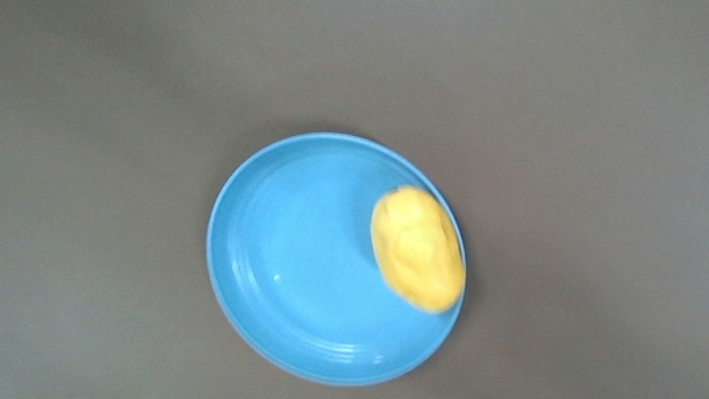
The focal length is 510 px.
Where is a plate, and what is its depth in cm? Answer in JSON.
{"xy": [310, 296], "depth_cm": 40.3}
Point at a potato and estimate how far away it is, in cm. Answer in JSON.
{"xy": [419, 249], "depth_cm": 32.8}
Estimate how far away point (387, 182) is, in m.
0.365
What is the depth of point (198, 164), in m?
0.382
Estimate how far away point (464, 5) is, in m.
0.330
